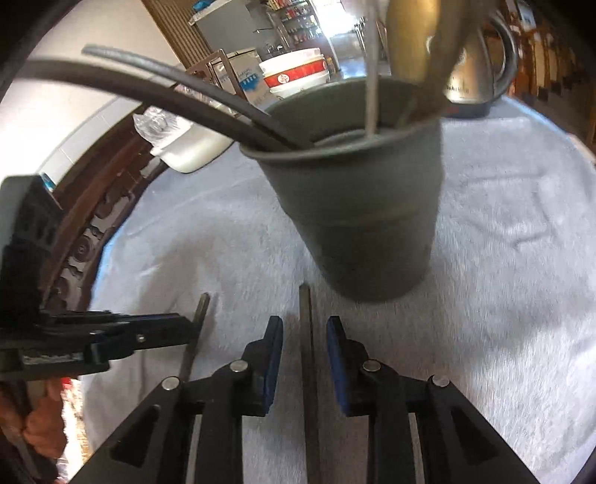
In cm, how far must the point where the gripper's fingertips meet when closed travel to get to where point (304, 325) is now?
0.7

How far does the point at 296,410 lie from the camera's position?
10.8cm

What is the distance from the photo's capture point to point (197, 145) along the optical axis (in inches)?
12.71

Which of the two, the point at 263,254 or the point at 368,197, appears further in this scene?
the point at 263,254

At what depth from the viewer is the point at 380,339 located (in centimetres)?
11.6

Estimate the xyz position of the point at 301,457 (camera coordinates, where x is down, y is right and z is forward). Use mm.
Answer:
(106, 0, 91)

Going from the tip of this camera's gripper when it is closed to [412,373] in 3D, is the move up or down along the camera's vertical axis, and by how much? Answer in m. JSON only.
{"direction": "down", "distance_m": 0.021}

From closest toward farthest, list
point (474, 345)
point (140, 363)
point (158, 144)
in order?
1. point (474, 345)
2. point (140, 363)
3. point (158, 144)

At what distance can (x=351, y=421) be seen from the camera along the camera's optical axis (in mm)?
96

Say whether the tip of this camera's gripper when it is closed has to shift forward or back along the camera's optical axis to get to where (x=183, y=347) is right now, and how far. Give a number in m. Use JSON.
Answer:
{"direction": "forward", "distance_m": 0.029}

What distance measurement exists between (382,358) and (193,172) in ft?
1.368

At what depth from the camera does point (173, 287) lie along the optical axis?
0.204 m

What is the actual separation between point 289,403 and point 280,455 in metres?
0.034

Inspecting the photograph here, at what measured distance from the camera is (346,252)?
3.55 inches

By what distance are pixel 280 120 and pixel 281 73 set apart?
30.9 cm

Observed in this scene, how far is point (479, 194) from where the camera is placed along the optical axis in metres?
0.139

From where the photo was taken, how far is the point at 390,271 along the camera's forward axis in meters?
0.099

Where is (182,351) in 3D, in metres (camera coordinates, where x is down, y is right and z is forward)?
(0.071, -0.096, 0.156)

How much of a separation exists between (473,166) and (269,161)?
205mm

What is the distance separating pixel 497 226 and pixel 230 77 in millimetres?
1584

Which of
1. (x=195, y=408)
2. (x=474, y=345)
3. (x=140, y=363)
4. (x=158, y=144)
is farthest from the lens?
(x=158, y=144)

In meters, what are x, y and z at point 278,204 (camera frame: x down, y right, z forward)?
(-0.055, -0.023, 0.212)

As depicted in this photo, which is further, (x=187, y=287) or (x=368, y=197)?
(x=187, y=287)

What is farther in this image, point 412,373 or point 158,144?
point 158,144

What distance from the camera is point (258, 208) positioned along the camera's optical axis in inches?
8.67

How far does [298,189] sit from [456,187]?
0.522 feet

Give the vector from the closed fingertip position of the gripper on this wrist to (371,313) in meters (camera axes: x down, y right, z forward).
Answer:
(-0.007, 0.039, -0.003)
